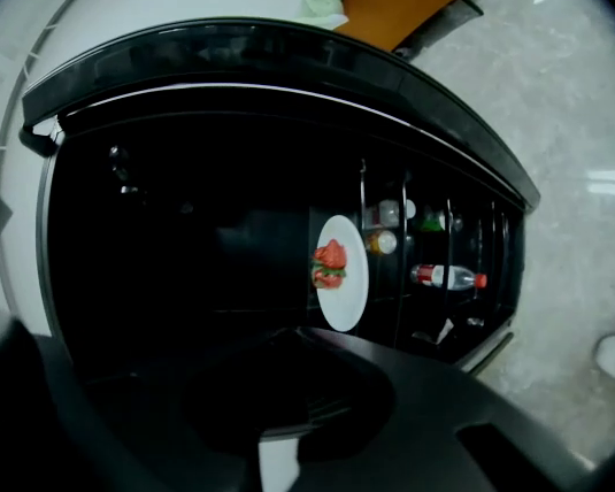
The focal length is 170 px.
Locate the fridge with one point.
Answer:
(182,220)

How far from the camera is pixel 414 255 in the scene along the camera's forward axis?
548 mm

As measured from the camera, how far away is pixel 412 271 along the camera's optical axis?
0.55 metres

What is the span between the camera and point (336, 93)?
0.11 meters

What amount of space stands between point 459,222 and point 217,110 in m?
0.66

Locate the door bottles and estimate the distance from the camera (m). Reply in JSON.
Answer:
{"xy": [453, 279], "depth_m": 0.415}

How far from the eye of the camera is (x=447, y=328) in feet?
1.03

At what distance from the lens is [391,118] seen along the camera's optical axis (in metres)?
0.13

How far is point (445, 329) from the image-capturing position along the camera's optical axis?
312 mm

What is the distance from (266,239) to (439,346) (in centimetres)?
44.6

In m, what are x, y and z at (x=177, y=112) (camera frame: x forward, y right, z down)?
(0.103, -0.110, -0.114)

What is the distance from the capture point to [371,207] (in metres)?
0.41

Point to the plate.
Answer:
(347,284)

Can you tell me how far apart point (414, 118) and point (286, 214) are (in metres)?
0.33

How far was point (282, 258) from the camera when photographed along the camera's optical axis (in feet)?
1.40

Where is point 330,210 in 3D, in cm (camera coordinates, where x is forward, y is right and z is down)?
(44.1, 5.9, -9.0)
